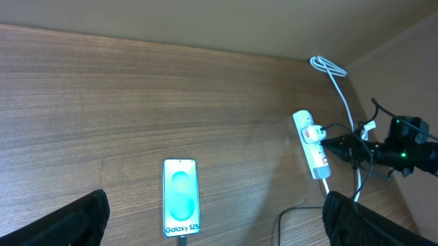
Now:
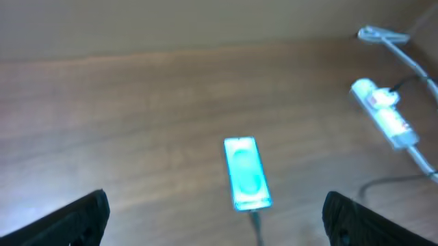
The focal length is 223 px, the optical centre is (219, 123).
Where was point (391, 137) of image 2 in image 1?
[312, 169]
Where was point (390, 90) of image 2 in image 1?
[321, 128]
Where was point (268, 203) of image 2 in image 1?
[196, 230]
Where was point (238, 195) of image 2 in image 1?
[169, 220]
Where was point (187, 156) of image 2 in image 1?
[121, 173]
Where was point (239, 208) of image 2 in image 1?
[167, 234]
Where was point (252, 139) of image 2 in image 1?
[193, 162]
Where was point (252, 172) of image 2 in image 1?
[186, 198]
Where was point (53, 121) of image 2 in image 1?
out of view
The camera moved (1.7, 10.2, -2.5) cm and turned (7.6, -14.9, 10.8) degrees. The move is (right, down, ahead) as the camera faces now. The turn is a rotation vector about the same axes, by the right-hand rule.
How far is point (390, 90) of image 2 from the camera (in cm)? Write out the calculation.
Match in image 1: (321, 128)
Lens distortion: small
With the camera's turn undone = (321, 128) rotated by (-7.6, 14.9, -10.8) degrees = (405, 132)
Disparity in y = 132 − 90 = 42 px
Pixels from centre = 132 − 123 = 9 px
Depth = (focal length × move down − pixels from centre × move ahead) ÷ disparity = (223 × 10.2 − 9 × (-2.5)) ÷ 42 = (2274.6 − (-22.5)) ÷ 42 = 2297.1 ÷ 42 = 54.7 cm
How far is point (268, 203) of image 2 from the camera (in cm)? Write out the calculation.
Match in image 1: (196, 230)
Lens distortion: small
With the camera's turn undone = (196, 230) rotated by (-7.6, 14.9, -10.8) degrees = (280, 269)
Disparity in y = 269 − 203 = 66 px
Pixels from centre = 269 − 123 = 146 px
Depth = (focal length × move down − pixels from centre × move ahead) ÷ disparity = (223 × 10.2 − 146 × (-2.5)) ÷ 66 = (2274.6 − (-365)) ÷ 66 = 2639.6 ÷ 66 = 40.0 cm
